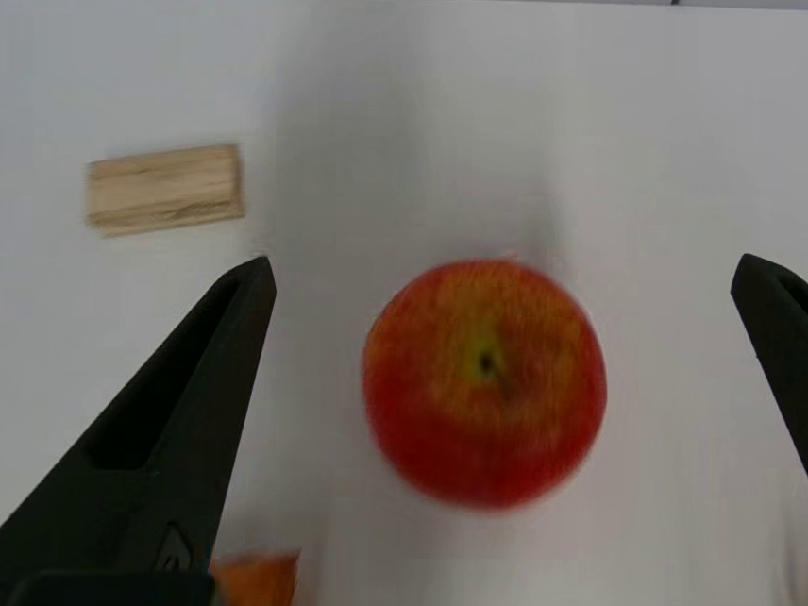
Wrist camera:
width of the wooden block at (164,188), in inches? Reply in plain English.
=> From the image, the width of the wooden block at (164,188) is estimated at 1.3 in.
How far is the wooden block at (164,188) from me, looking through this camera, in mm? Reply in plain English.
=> From the viewpoint of this photo, the wooden block at (164,188) is 257 mm away.
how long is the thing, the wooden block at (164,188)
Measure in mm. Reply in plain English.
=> The length of the wooden block at (164,188) is about 64 mm.
